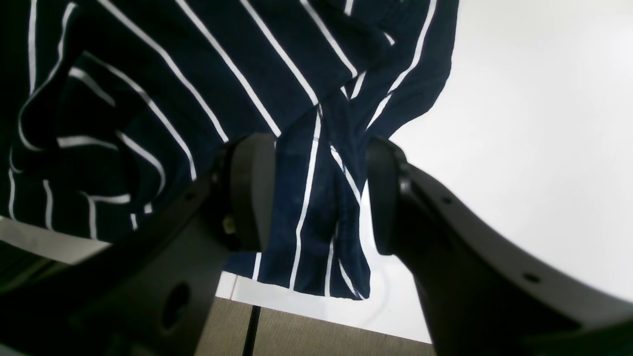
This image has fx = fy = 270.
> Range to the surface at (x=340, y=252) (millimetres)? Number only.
185
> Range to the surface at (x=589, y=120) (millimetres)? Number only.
181
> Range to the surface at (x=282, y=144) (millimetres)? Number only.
168
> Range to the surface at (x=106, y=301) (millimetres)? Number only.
47
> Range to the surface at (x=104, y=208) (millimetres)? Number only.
172
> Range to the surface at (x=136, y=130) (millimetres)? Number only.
160
